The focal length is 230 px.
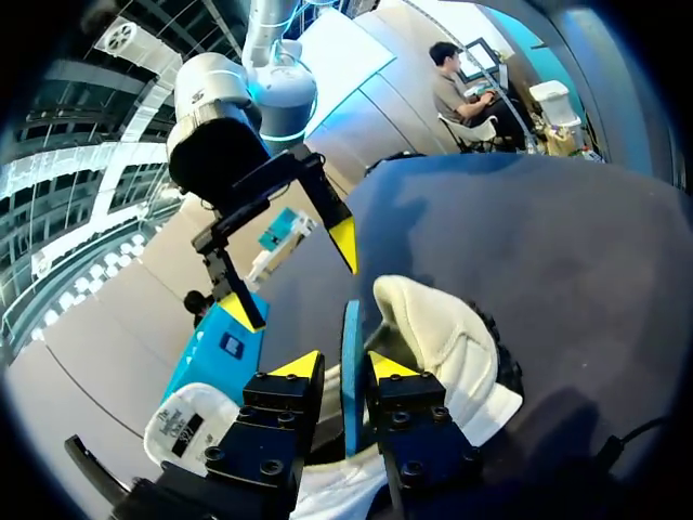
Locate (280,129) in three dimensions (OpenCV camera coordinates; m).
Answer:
(-0.094, -0.200, 0.286)

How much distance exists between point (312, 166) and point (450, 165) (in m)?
0.377

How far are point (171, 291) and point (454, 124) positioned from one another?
10.052 ft

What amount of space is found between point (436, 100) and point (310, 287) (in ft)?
5.723

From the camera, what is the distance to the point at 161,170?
4412mm

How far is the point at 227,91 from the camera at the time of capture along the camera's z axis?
16.1 centimetres

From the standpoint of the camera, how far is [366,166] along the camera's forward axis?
6.698 feet

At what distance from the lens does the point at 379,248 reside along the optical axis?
16.18 inches

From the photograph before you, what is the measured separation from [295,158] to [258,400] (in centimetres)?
16.3

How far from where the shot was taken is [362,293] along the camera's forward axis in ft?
1.161

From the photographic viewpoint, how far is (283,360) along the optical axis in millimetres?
383

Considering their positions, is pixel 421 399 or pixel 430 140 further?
pixel 430 140

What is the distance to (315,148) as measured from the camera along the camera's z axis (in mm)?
2008

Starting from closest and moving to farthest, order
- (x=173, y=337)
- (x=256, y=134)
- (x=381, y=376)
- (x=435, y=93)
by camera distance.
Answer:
1. (x=381, y=376)
2. (x=256, y=134)
3. (x=435, y=93)
4. (x=173, y=337)

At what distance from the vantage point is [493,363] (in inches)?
3.80

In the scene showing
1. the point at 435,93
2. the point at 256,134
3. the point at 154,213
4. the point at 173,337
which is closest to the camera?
the point at 256,134

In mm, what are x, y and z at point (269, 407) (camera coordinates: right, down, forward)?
(-29, 54, 71)

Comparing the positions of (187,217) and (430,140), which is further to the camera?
(187,217)

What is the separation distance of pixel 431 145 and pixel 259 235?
80.20 inches

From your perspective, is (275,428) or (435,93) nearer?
(275,428)

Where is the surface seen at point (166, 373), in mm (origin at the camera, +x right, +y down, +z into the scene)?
(-1466, 886, 1295)

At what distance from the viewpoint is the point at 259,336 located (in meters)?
0.536

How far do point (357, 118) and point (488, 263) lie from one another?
2038mm
